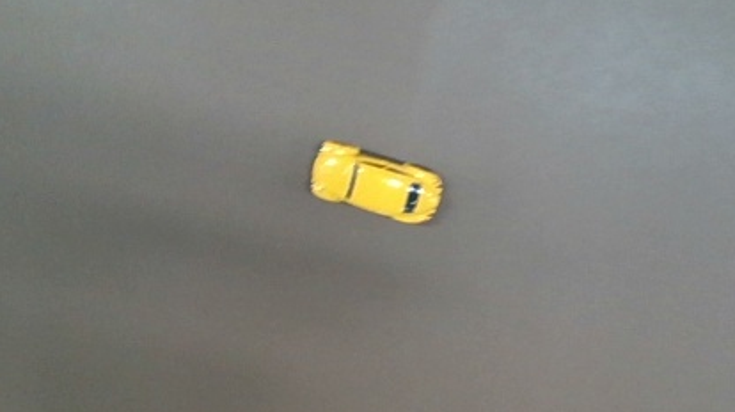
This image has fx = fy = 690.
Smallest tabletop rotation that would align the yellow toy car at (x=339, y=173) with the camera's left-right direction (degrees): 15°
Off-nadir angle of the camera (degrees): 14°
